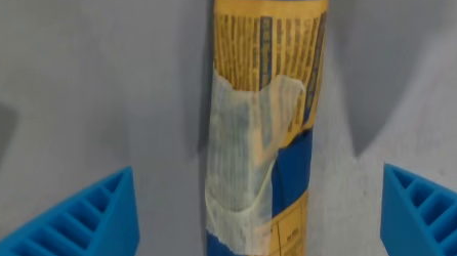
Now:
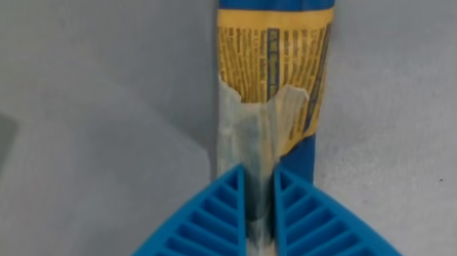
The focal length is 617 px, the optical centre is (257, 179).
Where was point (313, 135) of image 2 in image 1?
[311, 127]
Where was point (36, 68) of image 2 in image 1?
[36, 57]
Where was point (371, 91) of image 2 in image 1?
[372, 81]
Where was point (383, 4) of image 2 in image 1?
out of view
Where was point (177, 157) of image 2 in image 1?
[178, 147]
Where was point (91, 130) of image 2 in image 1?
[92, 120]
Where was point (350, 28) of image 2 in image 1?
[351, 17]
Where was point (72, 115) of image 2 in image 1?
[72, 105]
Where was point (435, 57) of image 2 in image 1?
[436, 46]
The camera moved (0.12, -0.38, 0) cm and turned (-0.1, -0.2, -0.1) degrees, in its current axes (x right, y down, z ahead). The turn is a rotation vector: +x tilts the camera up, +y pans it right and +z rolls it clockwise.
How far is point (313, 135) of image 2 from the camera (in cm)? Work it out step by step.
Same point in image 1: (311, 127)
Lens distortion: small
Without the rotation = (311, 127) rotated by (0.1, 0.2, 0.1) degrees = (313, 126)
Disparity in y = 126 - 135 = -9 px, too small to triangulate
Depth ≈ 21.0 cm
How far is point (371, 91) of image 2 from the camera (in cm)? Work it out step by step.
Same point in image 1: (372, 81)
Lens distortion: small
Without the rotation = (372, 81) rotated by (0.1, 0.2, 0.1) degrees = (374, 80)
Disparity in y = 80 - 91 = -11 px
Pixels from centre = 80 - 179 = -99 px
Depth = (focal length · move down - pixels from centre · move ahead) / disparity = (617 · (-0.38) - (-99) · 0) / (-11) = (-234.46 - 0) / (-11) = -234.46 / (-11) = 21.3 cm
